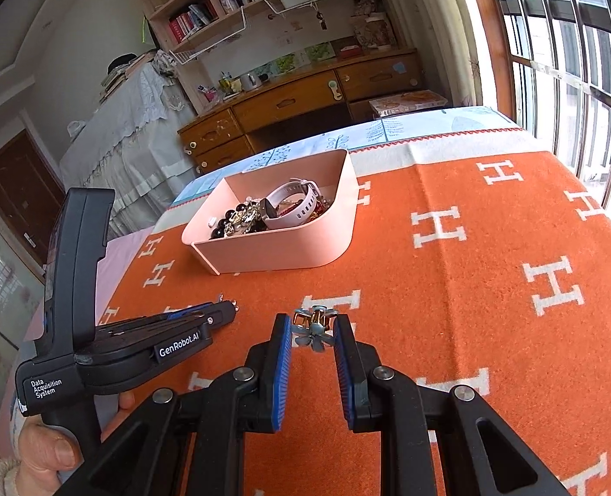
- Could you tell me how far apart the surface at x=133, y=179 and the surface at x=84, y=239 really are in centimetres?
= 157
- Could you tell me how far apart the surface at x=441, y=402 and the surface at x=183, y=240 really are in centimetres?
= 27
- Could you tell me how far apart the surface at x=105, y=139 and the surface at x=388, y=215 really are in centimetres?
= 188
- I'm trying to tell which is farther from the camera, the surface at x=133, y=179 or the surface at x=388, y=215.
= surface at x=133, y=179
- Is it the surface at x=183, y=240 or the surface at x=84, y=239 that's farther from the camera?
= surface at x=183, y=240
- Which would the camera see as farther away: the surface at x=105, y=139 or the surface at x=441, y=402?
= surface at x=105, y=139
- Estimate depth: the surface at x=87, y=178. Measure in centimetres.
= 145
